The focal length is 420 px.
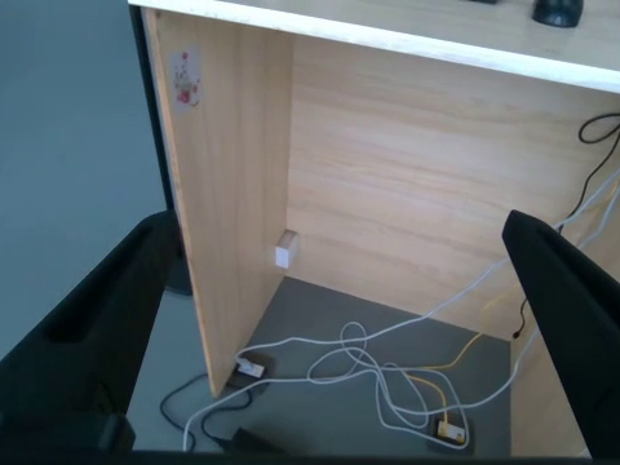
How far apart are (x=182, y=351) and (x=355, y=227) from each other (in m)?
0.604

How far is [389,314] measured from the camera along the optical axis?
4.403 ft

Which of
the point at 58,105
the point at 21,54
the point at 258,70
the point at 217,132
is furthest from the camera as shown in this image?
the point at 21,54

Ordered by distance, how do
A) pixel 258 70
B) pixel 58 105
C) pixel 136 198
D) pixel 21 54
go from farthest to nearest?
pixel 21 54 → pixel 58 105 → pixel 136 198 → pixel 258 70

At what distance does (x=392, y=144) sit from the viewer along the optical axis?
3.398 feet

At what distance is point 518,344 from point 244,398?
78.2 cm

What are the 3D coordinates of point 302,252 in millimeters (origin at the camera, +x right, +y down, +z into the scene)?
(-17, 63, 1343)

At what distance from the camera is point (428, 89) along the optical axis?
93.6 cm

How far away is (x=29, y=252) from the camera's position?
148.0 cm

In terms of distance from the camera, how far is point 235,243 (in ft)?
3.127

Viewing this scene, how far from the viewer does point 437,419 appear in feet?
3.702

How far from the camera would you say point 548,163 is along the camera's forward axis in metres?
0.952

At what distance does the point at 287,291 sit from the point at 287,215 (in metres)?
0.267

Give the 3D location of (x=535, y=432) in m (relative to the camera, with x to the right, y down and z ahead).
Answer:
(0.523, 0.462, 0.986)

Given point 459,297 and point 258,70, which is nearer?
point 258,70

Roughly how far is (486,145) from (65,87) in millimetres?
1799

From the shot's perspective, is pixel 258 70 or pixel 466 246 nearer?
pixel 258 70

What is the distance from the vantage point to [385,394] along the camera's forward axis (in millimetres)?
1171

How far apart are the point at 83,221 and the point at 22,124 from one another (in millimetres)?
695

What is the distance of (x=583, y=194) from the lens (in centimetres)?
95.8

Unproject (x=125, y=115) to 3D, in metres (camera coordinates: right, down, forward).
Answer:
(-0.766, -0.489, 1.832)

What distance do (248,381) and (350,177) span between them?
0.619 m

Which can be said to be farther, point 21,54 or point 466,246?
point 21,54
